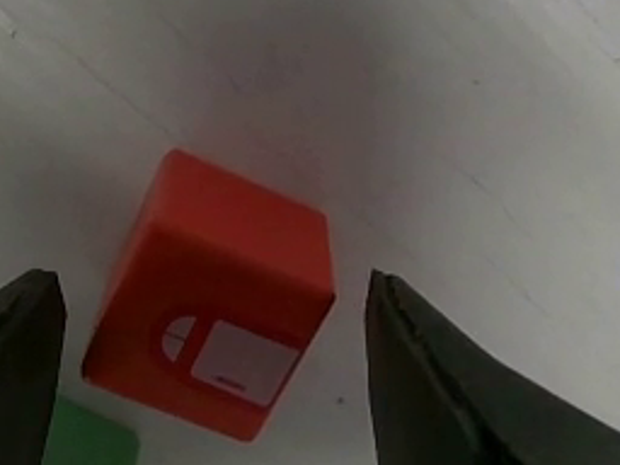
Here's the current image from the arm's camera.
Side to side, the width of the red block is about 1.2 in.
